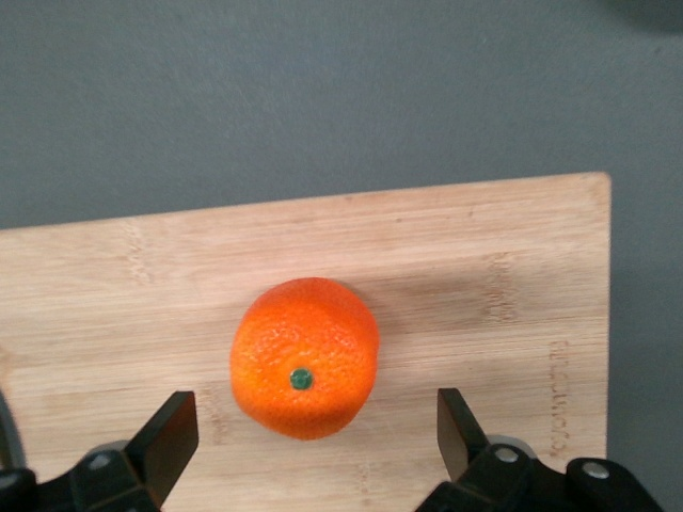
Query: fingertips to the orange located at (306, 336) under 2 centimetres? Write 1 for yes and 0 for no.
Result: 0
